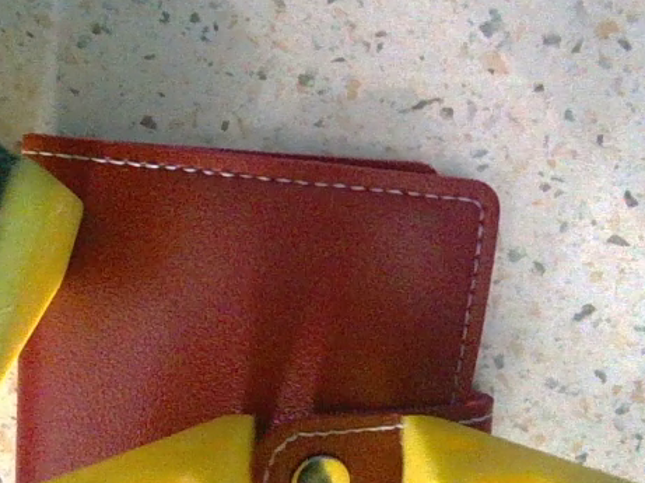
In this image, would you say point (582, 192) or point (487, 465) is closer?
point (487, 465)

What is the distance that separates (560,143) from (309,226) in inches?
1.85

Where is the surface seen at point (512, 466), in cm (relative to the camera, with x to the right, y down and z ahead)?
(2.5, 2.9, 7.1)

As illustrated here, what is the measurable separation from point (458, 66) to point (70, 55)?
68mm

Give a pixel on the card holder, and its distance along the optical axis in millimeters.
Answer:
(263,275), 88 millimeters

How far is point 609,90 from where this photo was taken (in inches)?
3.71

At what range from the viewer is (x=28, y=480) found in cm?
9.6

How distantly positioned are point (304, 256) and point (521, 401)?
0.170 ft

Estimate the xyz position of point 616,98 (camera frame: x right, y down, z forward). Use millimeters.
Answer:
(51, -25, 94)

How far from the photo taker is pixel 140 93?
9.7 cm

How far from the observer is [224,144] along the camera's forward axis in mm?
98

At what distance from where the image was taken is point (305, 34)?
94mm

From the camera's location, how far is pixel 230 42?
9.5 centimetres

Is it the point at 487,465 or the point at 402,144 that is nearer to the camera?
the point at 487,465

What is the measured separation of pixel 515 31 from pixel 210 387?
0.079 meters

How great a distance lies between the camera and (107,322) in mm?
90

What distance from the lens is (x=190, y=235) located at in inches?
3.43
